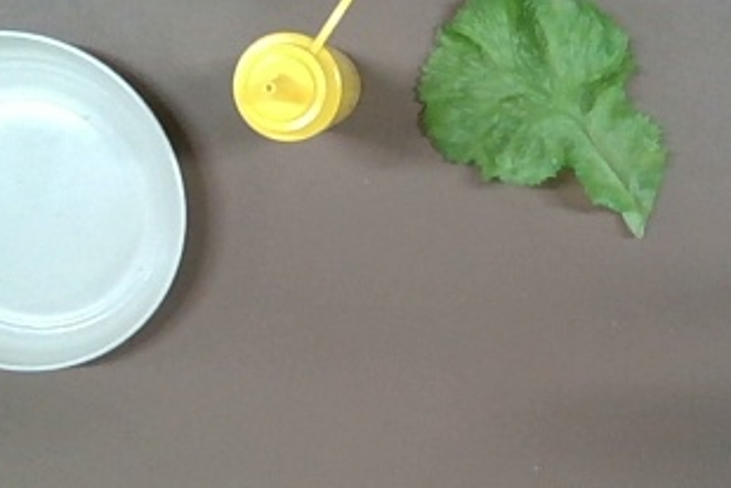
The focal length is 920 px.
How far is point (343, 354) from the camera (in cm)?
56.8
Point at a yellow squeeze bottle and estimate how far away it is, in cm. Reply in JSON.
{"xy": [293, 83], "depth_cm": 38.8}
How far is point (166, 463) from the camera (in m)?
0.582
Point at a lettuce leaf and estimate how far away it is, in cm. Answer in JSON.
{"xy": [529, 67], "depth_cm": 52.2}
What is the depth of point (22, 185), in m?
0.542
